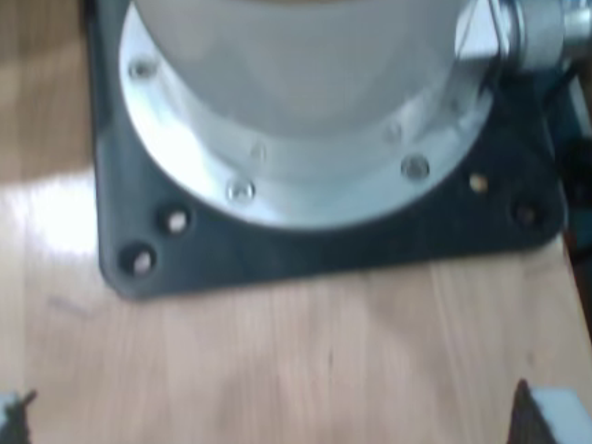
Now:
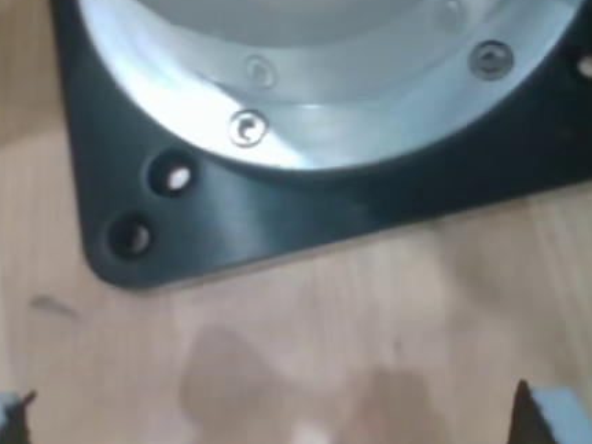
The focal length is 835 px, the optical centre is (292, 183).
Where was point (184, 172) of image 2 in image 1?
[182, 217]
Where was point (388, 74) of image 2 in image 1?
[347, 166]
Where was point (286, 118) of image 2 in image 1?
[269, 188]
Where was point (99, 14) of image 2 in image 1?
[133, 94]
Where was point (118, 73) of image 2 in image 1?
[147, 138]
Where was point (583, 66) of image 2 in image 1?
[471, 181]
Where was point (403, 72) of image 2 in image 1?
[357, 166]
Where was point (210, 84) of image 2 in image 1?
[215, 155]
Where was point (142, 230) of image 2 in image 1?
[146, 256]
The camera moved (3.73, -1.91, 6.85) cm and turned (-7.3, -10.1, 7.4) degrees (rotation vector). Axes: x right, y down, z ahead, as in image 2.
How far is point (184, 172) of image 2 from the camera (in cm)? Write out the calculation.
Match in image 1: (182, 217)
Lens distortion: small
Without the rotation = (182, 217) rotated by (7.3, 10.1, -7.4) degrees = (328, 115)
Parallax in x = 328 - 184 = 144 px
Pixels from centre = 328 - 292 = 36 px
Depth = (focal length * move right - pixels from centre * move ahead) / parallax = (835 * 3.73 - 36 * 6.85) / 144 = (3114.55 - 246.6) / 144 = 2867.95 / 144 = 19.9 cm
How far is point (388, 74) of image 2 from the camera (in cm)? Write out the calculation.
Match in image 1: (347, 166)
Lens distortion: small
Without the rotation = (347, 166) rotated by (7.3, 10.1, -7.4) degrees = (490, 40)
Parallax in x = 490 - 388 = 102 px
Pixels from centre = 490 - 292 = 198 px
Depth = (focal length * move right - pixels from centre * move ahead) / parallax = (835 * 3.73 - 198 * 6.85) / 102 = (3114.55 - 1356.3) / 102 = 1758.25 / 102 = 17.2 cm
